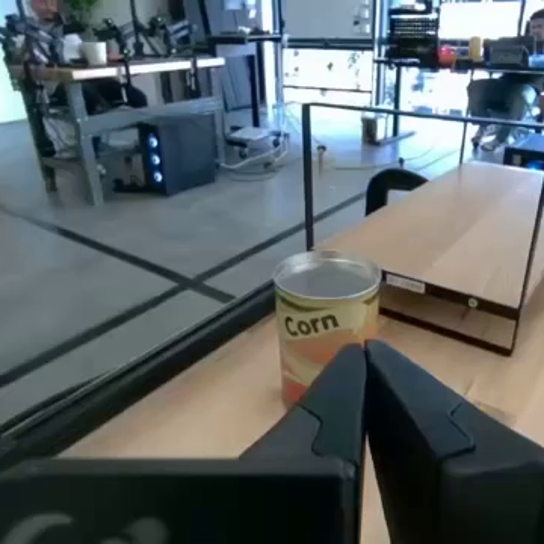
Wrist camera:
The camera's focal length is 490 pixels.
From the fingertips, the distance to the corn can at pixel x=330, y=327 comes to 18.0 centimetres.
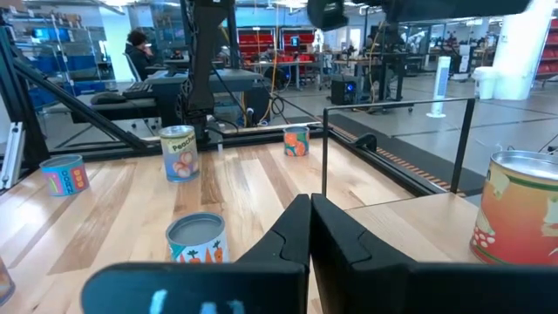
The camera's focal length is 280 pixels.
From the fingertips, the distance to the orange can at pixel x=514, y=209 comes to 23.2 centimetres.
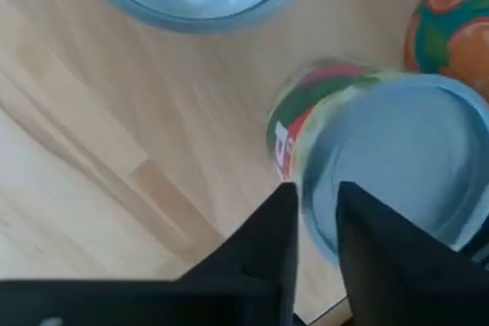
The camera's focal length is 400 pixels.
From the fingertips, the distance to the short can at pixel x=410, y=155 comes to 3.9 centimetres.
